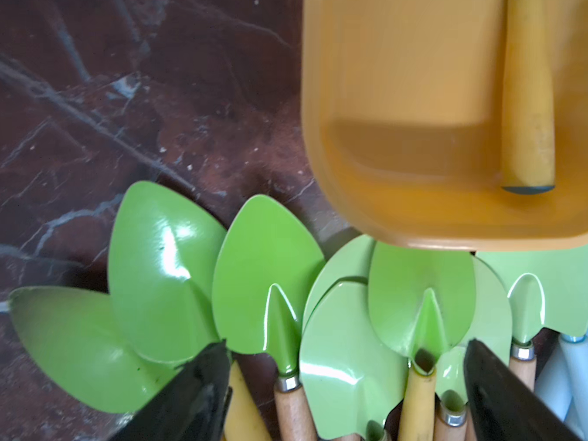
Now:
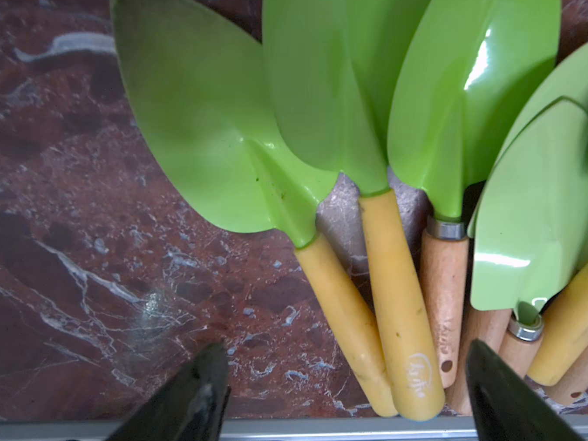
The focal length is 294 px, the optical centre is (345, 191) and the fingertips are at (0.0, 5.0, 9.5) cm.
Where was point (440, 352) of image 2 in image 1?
out of view
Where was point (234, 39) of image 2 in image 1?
[96, 298]
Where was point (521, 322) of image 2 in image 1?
out of view
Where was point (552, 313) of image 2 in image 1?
[399, 426]
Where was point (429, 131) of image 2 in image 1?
[255, 317]
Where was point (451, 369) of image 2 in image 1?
out of view
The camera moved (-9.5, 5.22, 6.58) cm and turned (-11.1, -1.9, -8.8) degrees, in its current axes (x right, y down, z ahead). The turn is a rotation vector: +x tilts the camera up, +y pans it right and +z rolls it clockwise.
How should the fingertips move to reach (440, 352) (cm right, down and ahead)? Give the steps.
In image 1: out of view, so can't triangulate
Depth ≈ 15.2 cm
Right of the camera ≈ 4.9 cm
Down from the camera ≈ 7.8 cm
Offset = (right, down, depth) - fingertips = (4.9, 7.8, 15.2) - (0.0, 5.0, 9.5) = (4.9, 2.8, 5.7) cm
Between the fingers? no
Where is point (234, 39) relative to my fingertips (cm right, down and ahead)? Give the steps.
In image 1: (96, 298)
Lens distortion: small, but non-square pixels can throw off triangulation
Depth ≈ 10.8 cm
Right of the camera ≈ -4.1 cm
Down from the camera ≈ -5.2 cm
Offset = (right, down, depth) - fingertips = (-4.1, -5.2, 10.8) - (0.0, 5.0, 9.5) = (-4.1, -10.2, 1.3) cm
Between the fingers? no
